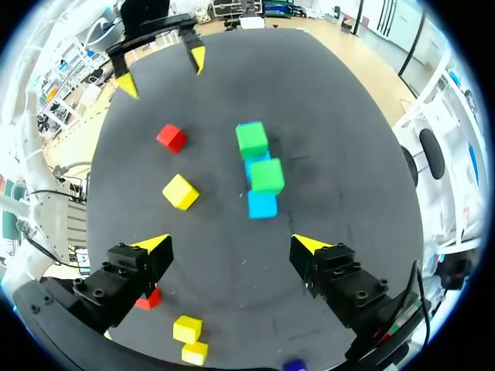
> How wide is the yellow cube @ (179, 192) from the gripper's point of view?
(A) 6.4 centimeters
(B) 2.3 centimeters
(C) 3.9 centimeters
(C)
> From the camera's point of view, is the red cube @ (171, 137) or the blue cube @ (261, 206) farther away?
(A) the red cube
(B) the blue cube
(A)
> From where this photo was taken, how far away is the green cube @ (251, 135)?
(A) 70.3 centimeters
(B) 34.9 centimeters
(C) 17.3 centimeters
(C)
